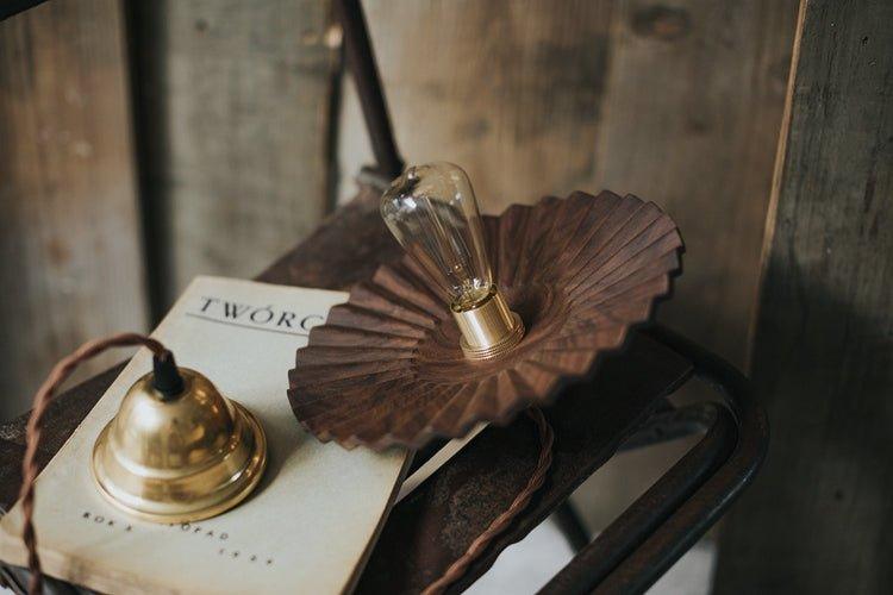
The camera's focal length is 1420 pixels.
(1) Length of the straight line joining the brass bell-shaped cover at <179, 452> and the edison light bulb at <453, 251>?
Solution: About 0.223 metres
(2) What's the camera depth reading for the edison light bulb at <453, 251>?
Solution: About 0.921 metres
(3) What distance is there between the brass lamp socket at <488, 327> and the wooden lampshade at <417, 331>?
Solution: About 0.078 metres
